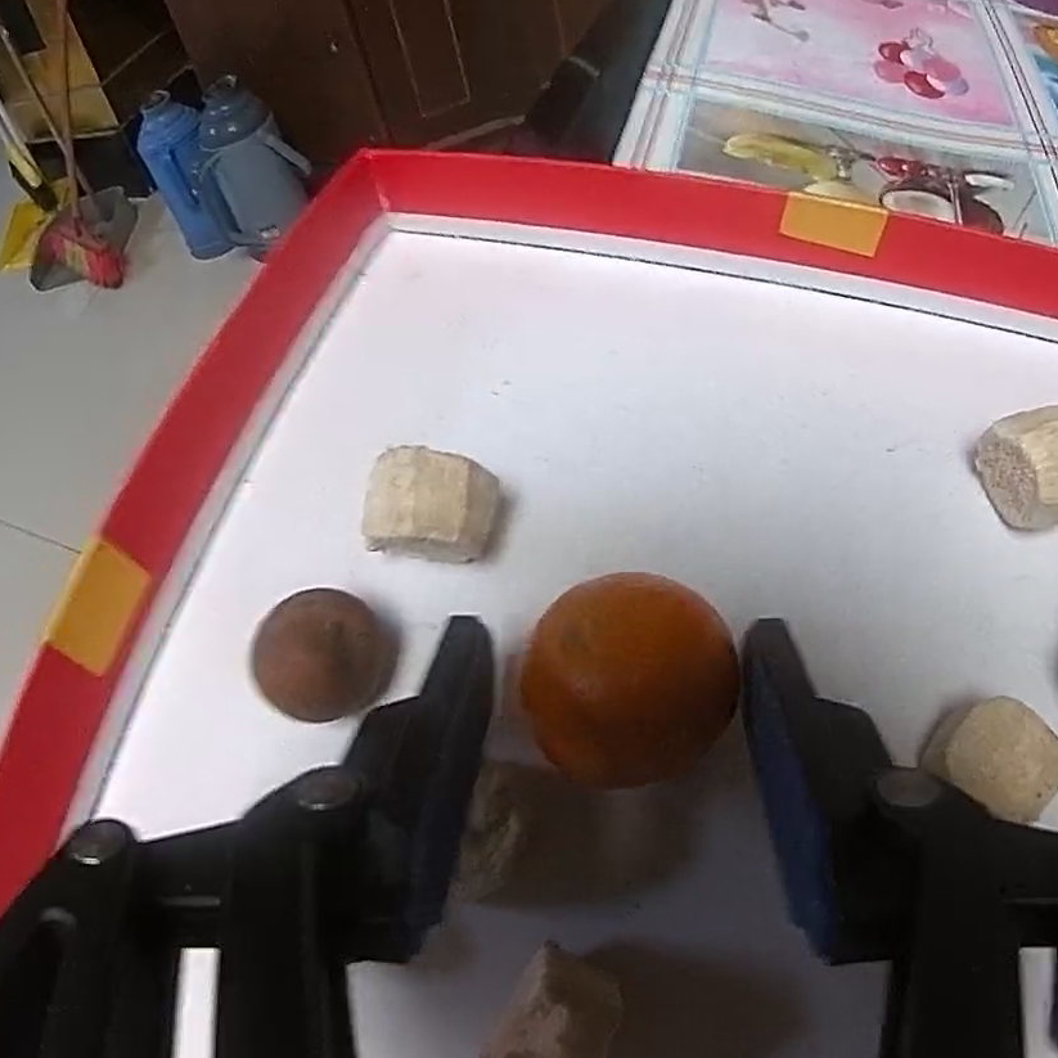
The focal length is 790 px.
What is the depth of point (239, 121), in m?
1.25
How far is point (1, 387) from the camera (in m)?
1.38
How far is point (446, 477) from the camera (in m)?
0.14
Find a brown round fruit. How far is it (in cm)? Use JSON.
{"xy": [627, 680], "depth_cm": 10.0}
